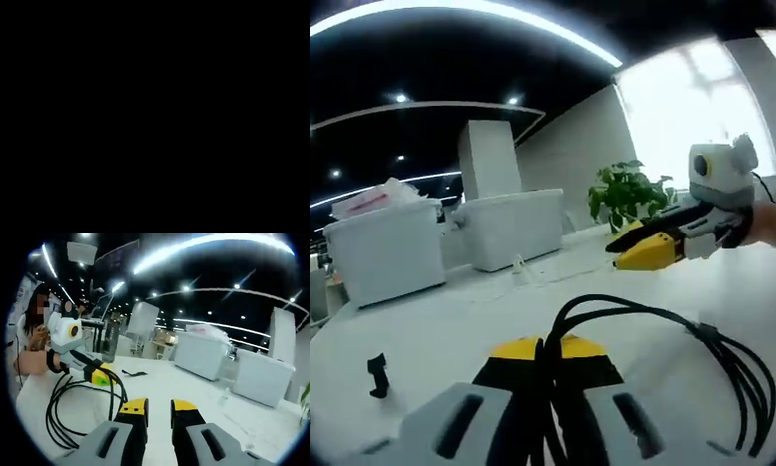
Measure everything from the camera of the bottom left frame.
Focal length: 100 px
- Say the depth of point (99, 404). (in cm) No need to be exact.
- 17cm.
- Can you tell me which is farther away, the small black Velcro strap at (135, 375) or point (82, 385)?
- The small black Velcro strap at (135, 375).
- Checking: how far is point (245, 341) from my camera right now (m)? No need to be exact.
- 4.09m.
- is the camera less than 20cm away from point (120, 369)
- No.
